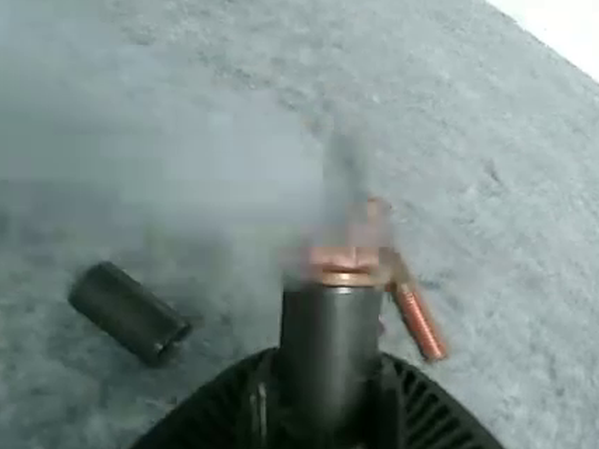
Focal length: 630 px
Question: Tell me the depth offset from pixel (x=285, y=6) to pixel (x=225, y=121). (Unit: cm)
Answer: -8.0

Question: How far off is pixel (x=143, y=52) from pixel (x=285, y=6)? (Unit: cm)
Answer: 10.2

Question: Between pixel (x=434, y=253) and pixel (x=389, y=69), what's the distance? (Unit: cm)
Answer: 13.2

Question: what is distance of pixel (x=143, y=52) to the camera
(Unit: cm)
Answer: 29.6

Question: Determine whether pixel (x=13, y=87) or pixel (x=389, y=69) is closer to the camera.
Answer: pixel (x=13, y=87)

